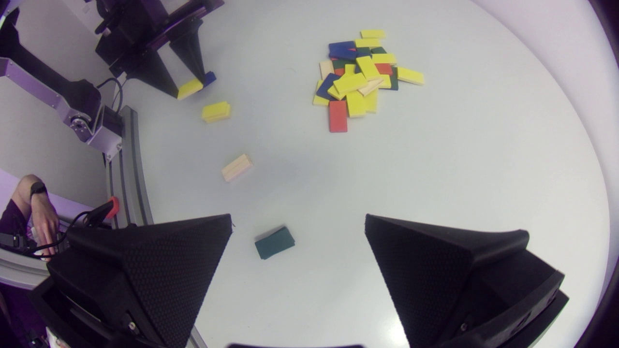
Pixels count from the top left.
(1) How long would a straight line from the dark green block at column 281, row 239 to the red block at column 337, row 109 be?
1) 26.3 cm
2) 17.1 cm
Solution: 2)
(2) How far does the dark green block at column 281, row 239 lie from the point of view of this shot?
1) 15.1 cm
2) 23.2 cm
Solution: 2)
